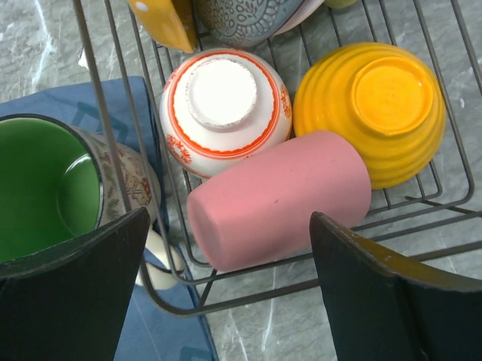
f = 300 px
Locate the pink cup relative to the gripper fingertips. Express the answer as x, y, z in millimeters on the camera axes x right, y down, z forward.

12, 0, 13

